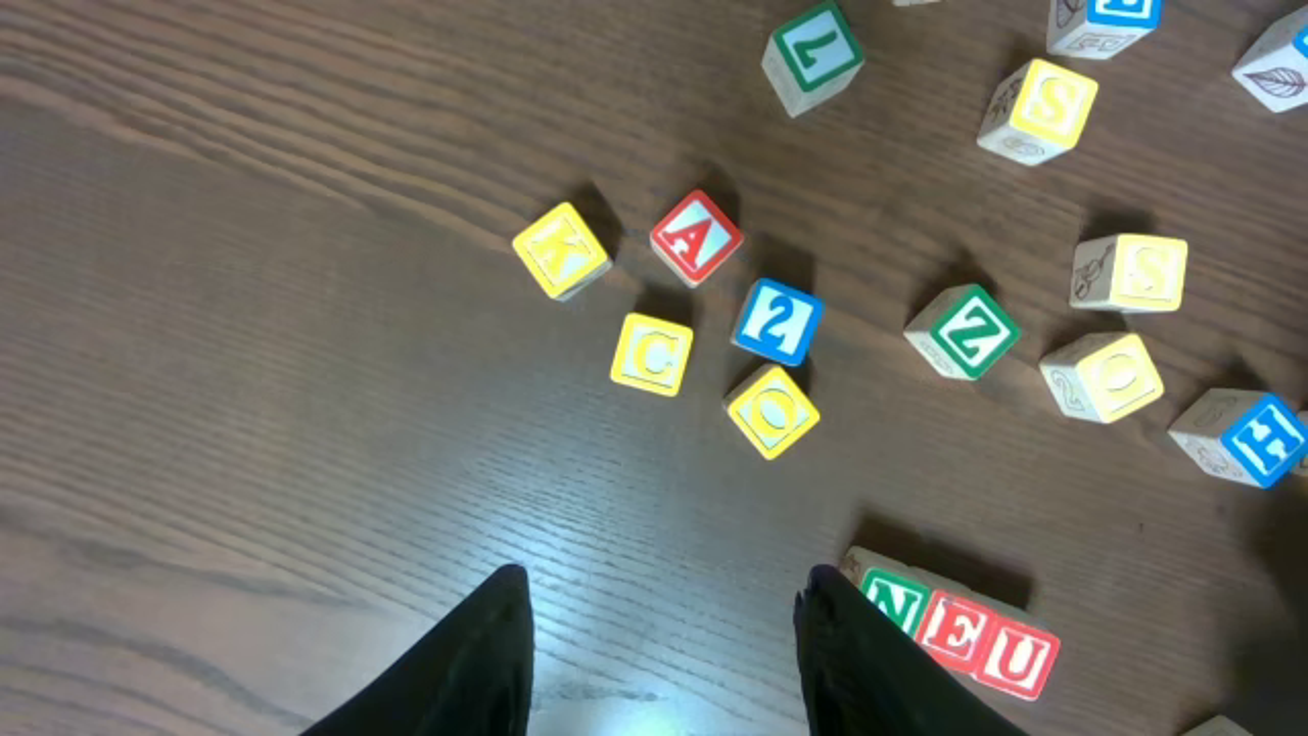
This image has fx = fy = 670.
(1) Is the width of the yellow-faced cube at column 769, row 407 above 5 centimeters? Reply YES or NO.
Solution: NO
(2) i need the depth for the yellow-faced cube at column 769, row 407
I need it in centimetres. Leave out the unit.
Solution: 28.0
